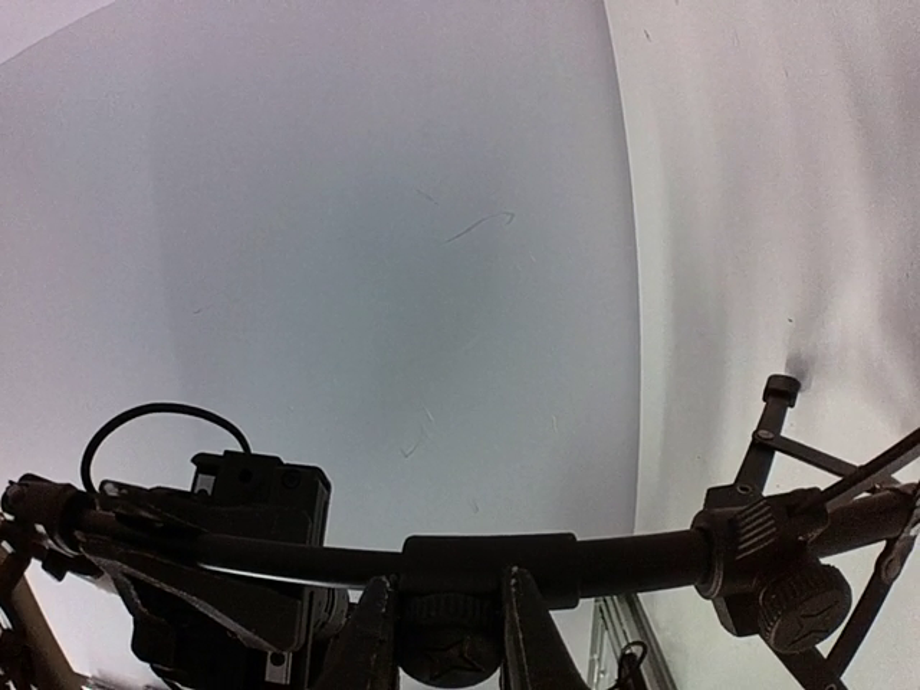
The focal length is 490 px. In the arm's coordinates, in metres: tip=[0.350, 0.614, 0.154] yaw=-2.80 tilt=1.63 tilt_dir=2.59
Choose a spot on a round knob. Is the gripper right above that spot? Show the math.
Round knob: pixel (802, 604)
Spot straight below the gripper: (449, 597)
Error right in the picture ≈ -0.011 m (measured in the arm's xy plane; from this camera angle, the point appears right of the landing spot)
Error up in the picture ≈ 0.010 m
Picture right, in the arm's axes = (cos(yaw), sin(yaw)) = (cos(-2.80), sin(-2.80)) = (-0.942, -0.335)
Picture up, in the arm's axes = (-sin(yaw), cos(yaw)) = (0.335, -0.942)
Move = error right * picture right + error up * picture up = -0.011 * (-0.942, -0.335) + 0.010 * (0.335, -0.942) = (0.014, -0.006) m
Goal = tip + move = (0.350, 0.614) + (0.014, -0.006) = (0.364, 0.608) m
Distance to move = sqrt(0.014^2 + (-0.006)^2) = 0.015 m
Lined up (within 0.02 m)? 0.015 < 0.02, so yes
